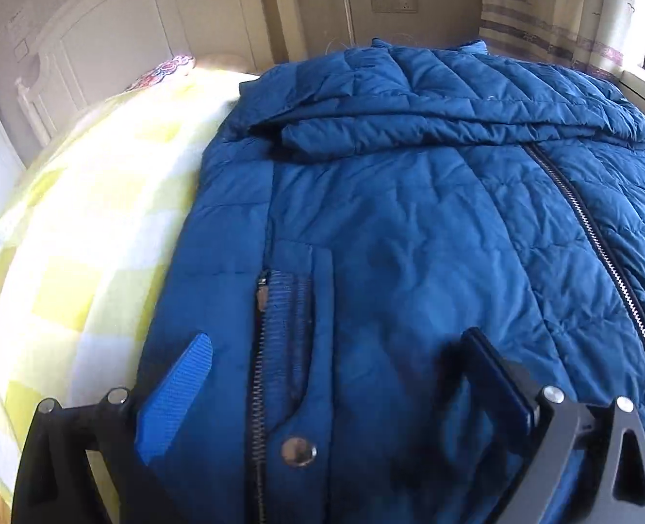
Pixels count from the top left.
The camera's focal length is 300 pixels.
camera range to the spot at column 238, row 435 (mm) ... 98
camera range to the spot at column 318, row 138 (mm) ... 181
camera range to the spot at column 388, row 94 (mm) ... 184
camera range to the spot at column 523, row 223 (mm) ... 141
camera range to the spot at column 370, row 318 (mm) ... 121
camera range to the spot at column 302, row 266 (mm) ... 143
the spot at column 582, row 240 depth from viewpoint (mm) ... 127
